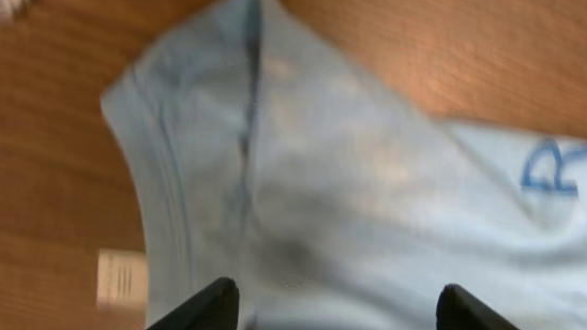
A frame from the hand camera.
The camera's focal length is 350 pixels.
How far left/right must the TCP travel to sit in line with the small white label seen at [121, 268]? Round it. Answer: left 10 cm
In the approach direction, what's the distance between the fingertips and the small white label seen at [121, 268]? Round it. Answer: 6 cm
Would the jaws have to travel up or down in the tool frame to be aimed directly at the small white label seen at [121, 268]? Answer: down
